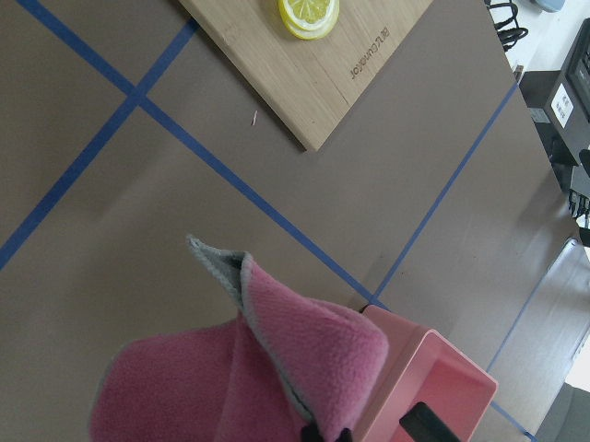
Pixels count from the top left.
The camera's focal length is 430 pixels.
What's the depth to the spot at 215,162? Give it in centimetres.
40.6 centimetres

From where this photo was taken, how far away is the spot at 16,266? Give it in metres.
0.333 metres

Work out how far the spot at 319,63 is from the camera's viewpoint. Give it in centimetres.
42.7 centimetres

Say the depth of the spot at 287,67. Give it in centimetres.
40.8 centimetres

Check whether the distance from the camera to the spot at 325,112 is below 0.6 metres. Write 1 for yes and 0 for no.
1

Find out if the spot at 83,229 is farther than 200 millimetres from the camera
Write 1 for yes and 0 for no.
1

